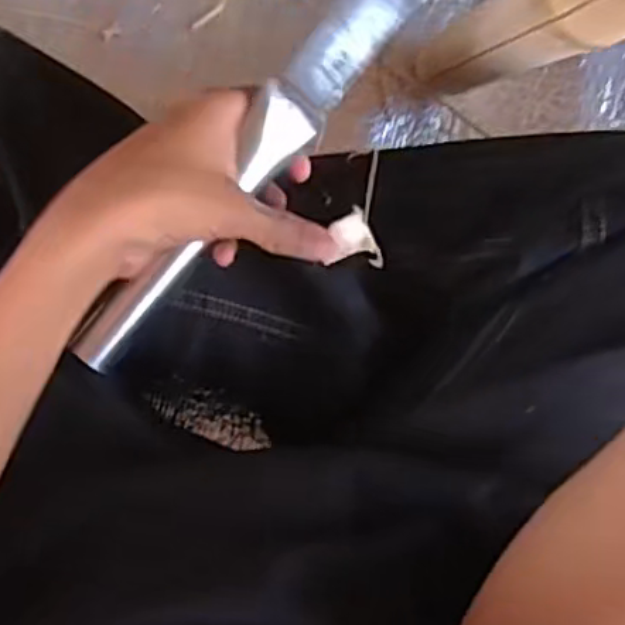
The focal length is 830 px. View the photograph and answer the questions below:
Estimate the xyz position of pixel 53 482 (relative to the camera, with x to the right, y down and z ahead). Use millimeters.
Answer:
(-135, 88, 415)

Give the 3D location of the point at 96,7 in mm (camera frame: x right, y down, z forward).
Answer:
(-169, -238, 628)

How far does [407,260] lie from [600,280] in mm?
102

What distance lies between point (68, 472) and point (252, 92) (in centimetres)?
22.1

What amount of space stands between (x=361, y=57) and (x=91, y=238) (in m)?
0.18

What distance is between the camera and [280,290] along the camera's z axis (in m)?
0.48

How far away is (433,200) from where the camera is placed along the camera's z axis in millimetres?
493

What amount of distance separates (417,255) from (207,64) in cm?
25.4

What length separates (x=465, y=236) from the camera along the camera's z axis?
0.49 meters

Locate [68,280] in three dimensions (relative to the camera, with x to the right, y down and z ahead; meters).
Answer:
(-0.114, -0.015, 0.375)

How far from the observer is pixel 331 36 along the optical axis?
446 millimetres

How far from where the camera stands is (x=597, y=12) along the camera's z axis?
0.39m

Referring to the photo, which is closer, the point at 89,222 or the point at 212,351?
the point at 89,222

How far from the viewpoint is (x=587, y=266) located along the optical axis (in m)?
0.46

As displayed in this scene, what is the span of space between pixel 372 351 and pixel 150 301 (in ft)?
0.42

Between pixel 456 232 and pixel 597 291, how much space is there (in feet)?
0.27

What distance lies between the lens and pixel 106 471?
433 millimetres

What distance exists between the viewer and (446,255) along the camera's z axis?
0.49 metres

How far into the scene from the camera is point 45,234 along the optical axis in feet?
1.22
